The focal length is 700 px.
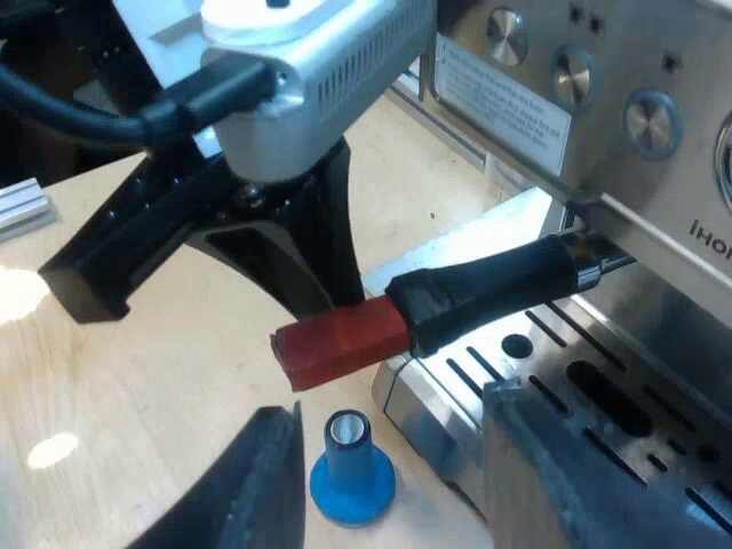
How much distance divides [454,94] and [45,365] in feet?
1.18

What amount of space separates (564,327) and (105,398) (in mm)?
300

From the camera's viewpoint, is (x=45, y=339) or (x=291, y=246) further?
(x=45, y=339)

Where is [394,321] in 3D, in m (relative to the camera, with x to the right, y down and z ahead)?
(0.007, 0.013, 0.259)

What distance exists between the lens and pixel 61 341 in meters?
0.50

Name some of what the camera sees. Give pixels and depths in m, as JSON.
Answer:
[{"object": "tabletop", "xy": [137, 389], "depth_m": 0.470}, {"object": "tray", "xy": [595, 389], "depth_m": 0.399}, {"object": "round knobs", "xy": [652, 119], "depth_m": 0.203}, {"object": "coffee machine", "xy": [639, 138], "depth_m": 0.210}, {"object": "blue tamper", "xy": [351, 476], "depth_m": 0.382}]

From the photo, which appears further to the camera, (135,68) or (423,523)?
(423,523)

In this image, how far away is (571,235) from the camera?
0.28 meters

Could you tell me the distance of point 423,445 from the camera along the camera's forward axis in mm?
412

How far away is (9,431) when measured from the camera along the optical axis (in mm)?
452

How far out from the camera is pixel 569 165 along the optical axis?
238mm

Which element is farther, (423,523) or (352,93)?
(423,523)

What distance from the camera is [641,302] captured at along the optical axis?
398mm

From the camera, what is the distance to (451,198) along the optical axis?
592mm

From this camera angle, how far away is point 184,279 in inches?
21.10

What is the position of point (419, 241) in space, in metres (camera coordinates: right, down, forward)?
(0.034, -0.036, 0.558)

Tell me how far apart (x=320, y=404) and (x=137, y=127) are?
0.34 metres
